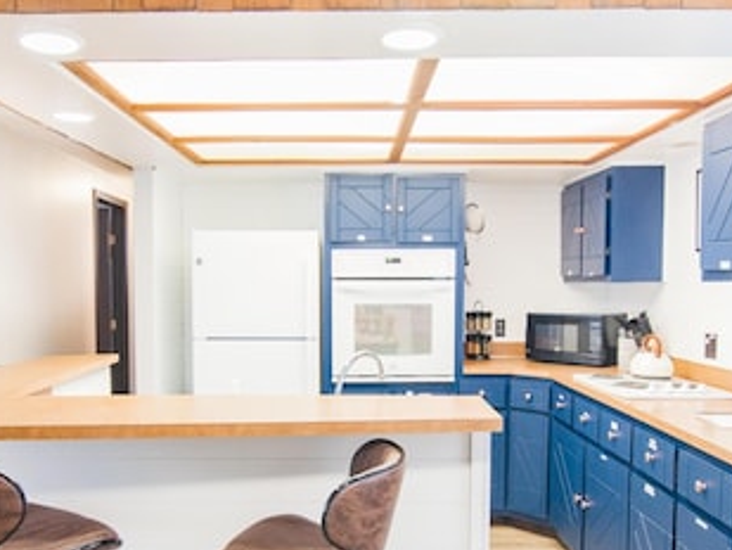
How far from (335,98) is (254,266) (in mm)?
1647

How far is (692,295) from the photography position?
13.8 feet

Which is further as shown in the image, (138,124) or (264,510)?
(138,124)

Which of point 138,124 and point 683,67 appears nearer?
point 683,67

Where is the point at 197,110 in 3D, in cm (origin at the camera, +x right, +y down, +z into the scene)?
(-69, -65, 331)

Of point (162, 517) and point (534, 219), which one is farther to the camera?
point (534, 219)

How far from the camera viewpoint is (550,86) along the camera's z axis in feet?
9.89

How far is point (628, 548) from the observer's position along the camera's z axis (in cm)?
317

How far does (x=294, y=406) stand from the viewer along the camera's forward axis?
2174mm

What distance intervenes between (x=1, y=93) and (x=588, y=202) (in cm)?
326

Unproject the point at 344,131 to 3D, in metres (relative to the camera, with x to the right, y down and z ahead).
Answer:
(-0.10, -0.65, 3.77)

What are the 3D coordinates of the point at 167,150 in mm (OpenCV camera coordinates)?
(-1011, -612, 4089)

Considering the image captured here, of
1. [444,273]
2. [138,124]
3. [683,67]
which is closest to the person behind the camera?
[683,67]

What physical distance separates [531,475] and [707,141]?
2.10 meters

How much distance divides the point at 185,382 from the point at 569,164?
2852 mm

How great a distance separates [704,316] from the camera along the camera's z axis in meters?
4.04

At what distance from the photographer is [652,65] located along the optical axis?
2.77 meters

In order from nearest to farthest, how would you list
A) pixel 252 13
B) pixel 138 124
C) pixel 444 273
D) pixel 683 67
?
pixel 252 13
pixel 683 67
pixel 138 124
pixel 444 273

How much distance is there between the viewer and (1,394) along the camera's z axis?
8.43 feet

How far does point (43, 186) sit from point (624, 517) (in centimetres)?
373

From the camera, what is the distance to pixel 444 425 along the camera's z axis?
2.01 metres

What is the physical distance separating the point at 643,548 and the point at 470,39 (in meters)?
2.02

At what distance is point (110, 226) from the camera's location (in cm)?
604
